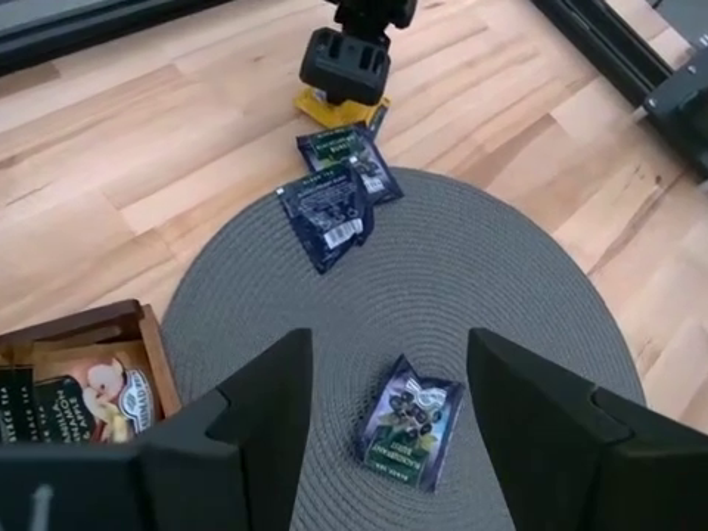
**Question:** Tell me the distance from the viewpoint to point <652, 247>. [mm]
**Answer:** Roughly 465 millimetres from the viewpoint.

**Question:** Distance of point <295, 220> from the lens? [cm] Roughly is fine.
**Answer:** 36 centimetres from the camera.

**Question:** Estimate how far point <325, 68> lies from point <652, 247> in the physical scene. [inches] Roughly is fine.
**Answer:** My estimate is 14 inches.

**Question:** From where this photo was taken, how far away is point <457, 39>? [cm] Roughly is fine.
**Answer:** It's 50 centimetres away.

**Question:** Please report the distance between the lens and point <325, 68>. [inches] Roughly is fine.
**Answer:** About 12 inches.

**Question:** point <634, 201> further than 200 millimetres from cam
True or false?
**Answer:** true

